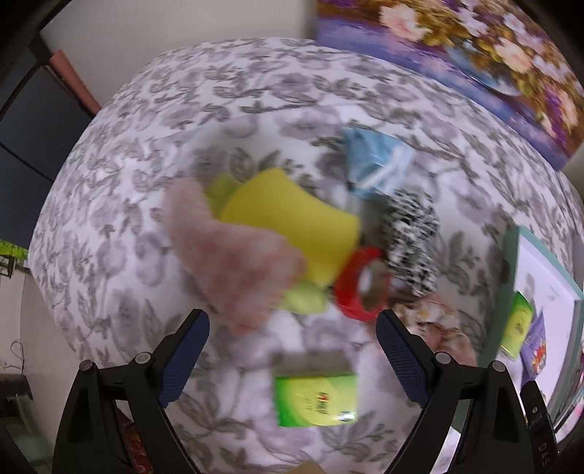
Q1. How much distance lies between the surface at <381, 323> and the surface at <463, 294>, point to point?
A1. 5.7 inches

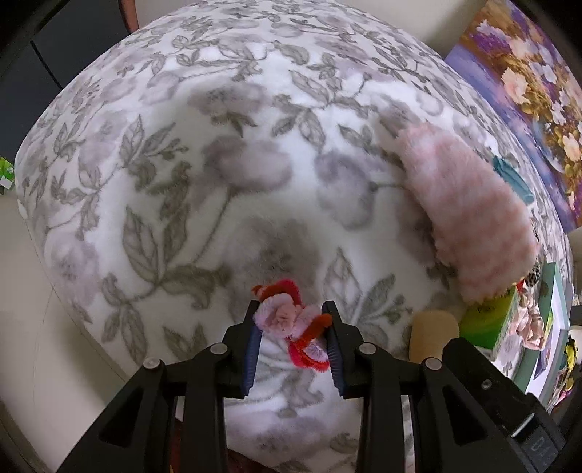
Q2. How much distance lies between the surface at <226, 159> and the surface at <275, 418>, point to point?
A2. 7.3 inches

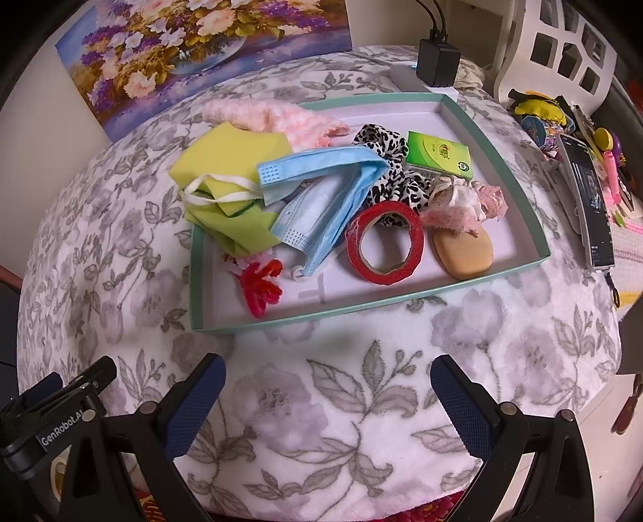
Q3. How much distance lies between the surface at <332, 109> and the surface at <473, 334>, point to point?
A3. 10.8 inches

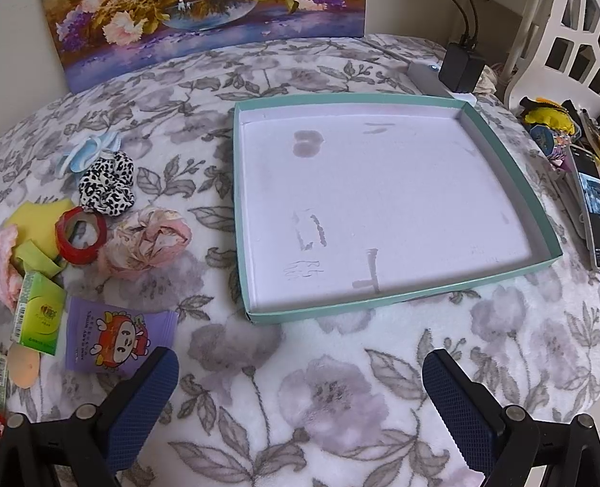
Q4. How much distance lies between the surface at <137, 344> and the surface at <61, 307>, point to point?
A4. 4.2 inches

